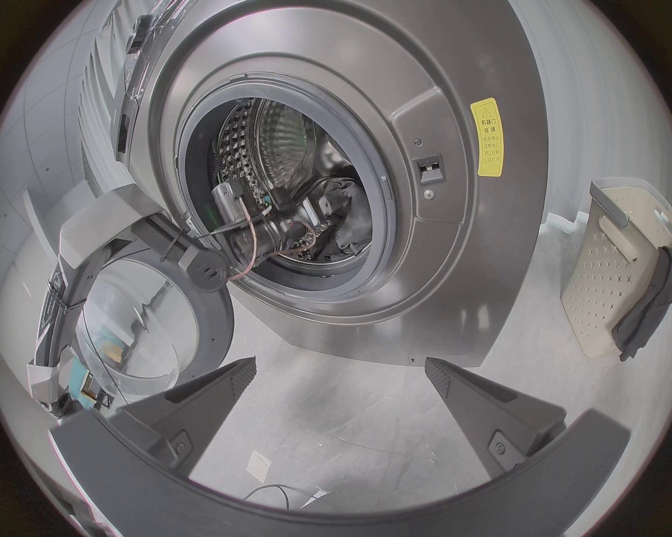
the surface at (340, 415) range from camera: 398 mm
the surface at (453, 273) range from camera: 177 mm
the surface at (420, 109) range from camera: 92 mm
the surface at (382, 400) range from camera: 390 mm
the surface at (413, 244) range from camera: 176 mm
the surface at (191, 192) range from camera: 224 mm
